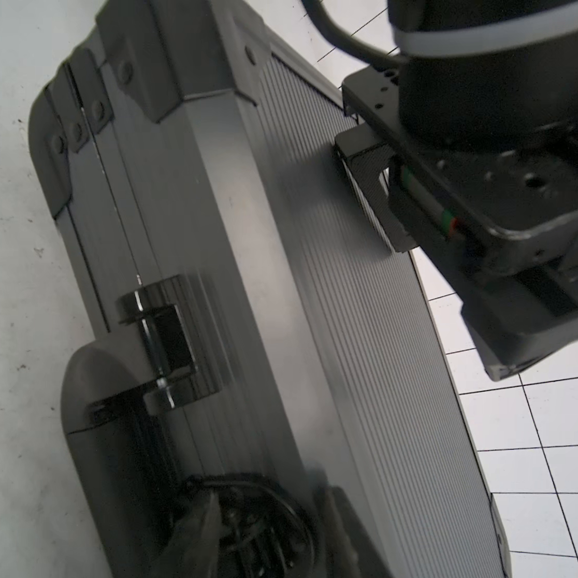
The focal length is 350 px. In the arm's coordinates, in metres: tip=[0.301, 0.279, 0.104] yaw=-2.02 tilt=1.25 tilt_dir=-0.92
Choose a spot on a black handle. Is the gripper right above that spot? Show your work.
Black handle: at (109, 458)
Spot straight below the gripper: (291, 512)
Offset right in the image: about -0.024 m
Offset up in the image: about 0.014 m
Image right, in the arm's axes = (cos(yaw), sin(yaw)) = (cos(-2.02), sin(-2.02)) = (-0.434, -0.901)
Image up, in the arm's axes = (-sin(yaw), cos(yaw)) = (0.901, -0.434)
Move = offset right * image right + offset up * image up = -0.024 * (-0.434, -0.901) + 0.014 * (0.901, -0.434) = (0.023, 0.016) m
New position = tip + move = (0.301, 0.279) + (0.023, 0.016) = (0.324, 0.295) m
Length of the move = sqrt(0.023^2 + 0.016^2) = 0.028 m
Lined up (within 0.02 m)? 0.028 >= 0.02, so no
